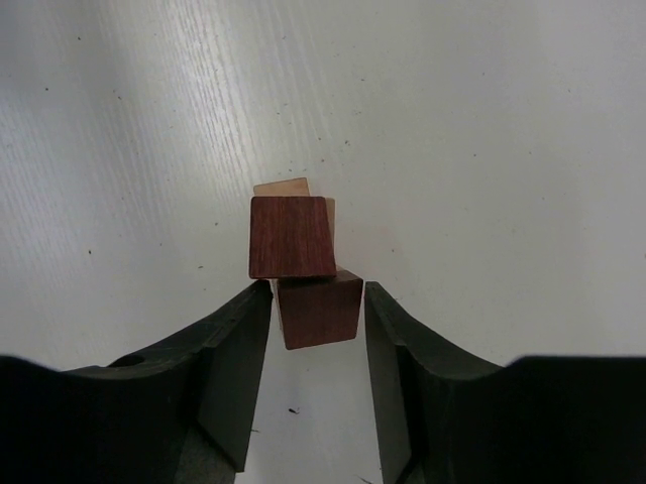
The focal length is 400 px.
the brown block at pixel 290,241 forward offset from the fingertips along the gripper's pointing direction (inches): 0.4
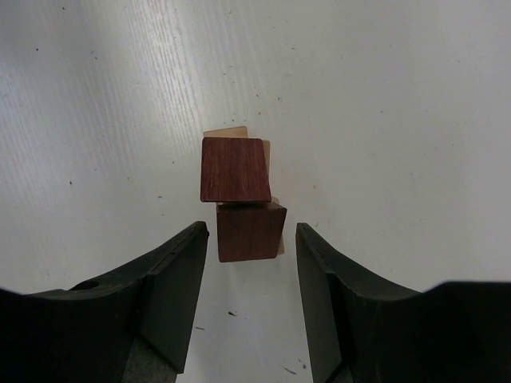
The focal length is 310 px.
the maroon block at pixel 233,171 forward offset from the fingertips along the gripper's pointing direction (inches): 0.7
